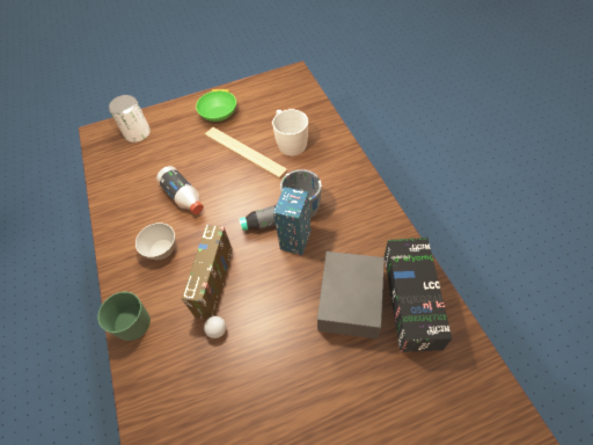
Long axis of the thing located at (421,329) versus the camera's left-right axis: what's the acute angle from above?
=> 88°
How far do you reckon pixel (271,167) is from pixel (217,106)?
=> 0.302 m
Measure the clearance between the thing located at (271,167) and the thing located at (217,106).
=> 0.016 m
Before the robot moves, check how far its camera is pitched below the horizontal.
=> 56°
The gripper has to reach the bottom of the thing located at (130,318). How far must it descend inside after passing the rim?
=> 0.062 m
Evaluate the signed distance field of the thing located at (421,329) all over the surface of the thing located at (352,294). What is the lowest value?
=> 0.012 m
